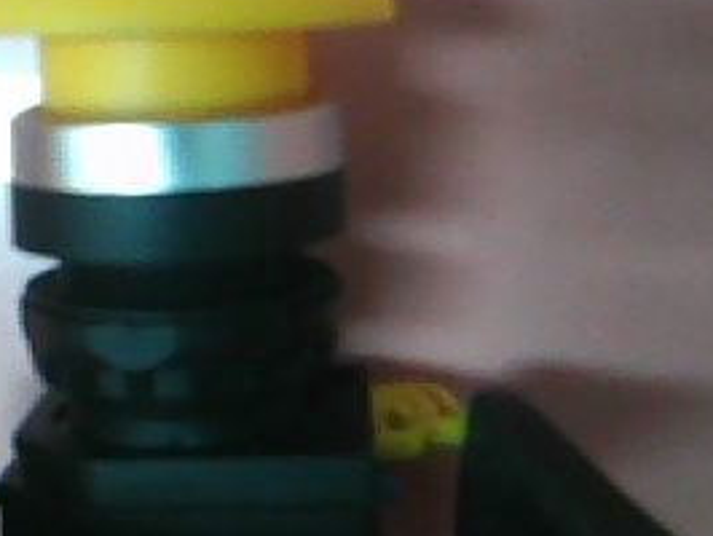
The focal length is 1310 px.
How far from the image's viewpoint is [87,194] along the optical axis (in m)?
0.095

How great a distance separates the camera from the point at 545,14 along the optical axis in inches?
4.71

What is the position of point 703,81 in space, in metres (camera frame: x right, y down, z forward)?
(0.031, -0.017, 0.121)

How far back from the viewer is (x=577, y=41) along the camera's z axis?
0.120 m

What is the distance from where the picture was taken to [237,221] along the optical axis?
9.6 centimetres

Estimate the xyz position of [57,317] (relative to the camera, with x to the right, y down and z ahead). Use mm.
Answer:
(-22, 4, 98)

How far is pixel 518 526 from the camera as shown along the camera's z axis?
0.097m

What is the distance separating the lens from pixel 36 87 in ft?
0.396

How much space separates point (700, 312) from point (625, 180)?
13mm

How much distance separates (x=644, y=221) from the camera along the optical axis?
4.79 inches

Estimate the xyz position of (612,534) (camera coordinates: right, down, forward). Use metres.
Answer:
(0.016, 0.017, 0.089)

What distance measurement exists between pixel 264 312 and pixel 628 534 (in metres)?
0.029

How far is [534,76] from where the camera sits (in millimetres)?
120

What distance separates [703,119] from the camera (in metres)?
0.121

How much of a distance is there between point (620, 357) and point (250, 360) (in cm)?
4.0

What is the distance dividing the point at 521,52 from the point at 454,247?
19 mm

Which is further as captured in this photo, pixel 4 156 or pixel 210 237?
pixel 4 156

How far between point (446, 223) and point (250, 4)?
0.037m
